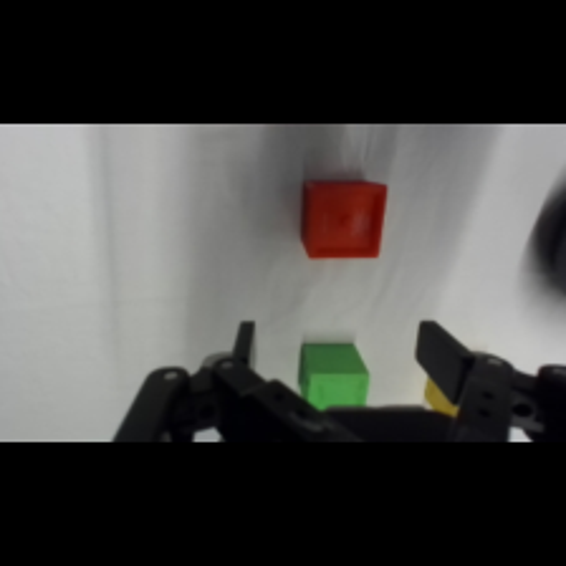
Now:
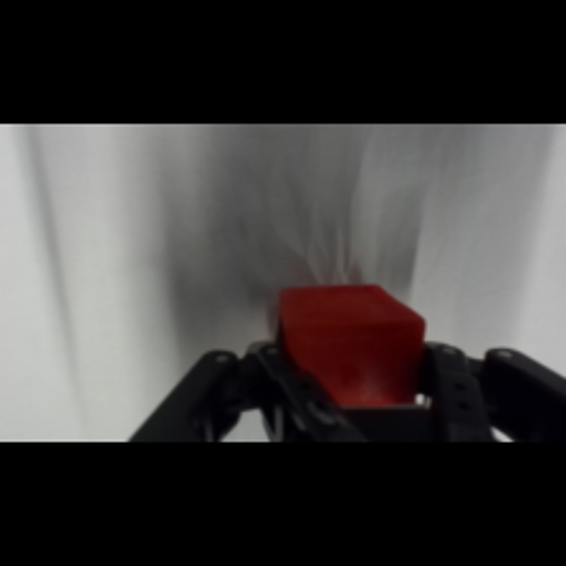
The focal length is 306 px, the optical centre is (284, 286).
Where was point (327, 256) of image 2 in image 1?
[356, 145]
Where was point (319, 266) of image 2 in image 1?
[350, 152]
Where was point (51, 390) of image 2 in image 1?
[152, 220]
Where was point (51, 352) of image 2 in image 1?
[156, 191]
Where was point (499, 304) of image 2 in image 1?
[472, 202]
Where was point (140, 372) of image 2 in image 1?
[213, 216]
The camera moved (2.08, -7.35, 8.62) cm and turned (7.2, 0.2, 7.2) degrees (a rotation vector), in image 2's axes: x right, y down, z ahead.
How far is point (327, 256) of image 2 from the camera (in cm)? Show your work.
In image 1: (356, 145)
Lens distortion: small
With the camera's turn undone = (356, 145) rotated by (-7.2, -0.2, -7.2) degrees = (336, 182)
Shift in y = 182 - 256 = -74 px
Pixels from centre = 182 - 286 = -104 px
Depth = (focal length * move down - pixels from centre * move ahead) / shift = (306 * (-7.35) - (-104) * 8.62) / (-74) = (-2249.1 - (-896.48)) / (-74) = -1352.62 / (-74) = 18.3 cm
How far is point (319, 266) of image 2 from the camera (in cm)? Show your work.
In image 1: (350, 152)
Lens distortion: small
With the camera's turn undone = (350, 152) rotated by (-7.2, -0.2, -7.2) degrees = (332, 189)
Shift in y = 189 - 266 = -77 px
Pixels from centre = 189 - 286 = -97 px
Depth = (focal length * move down - pixels from centre * move ahead) / shift = (306 * (-7.35) - (-97) * 8.62) / (-77) = (-2249.1 - (-836.14)) / (-77) = -1412.96 / (-77) = 18.4 cm
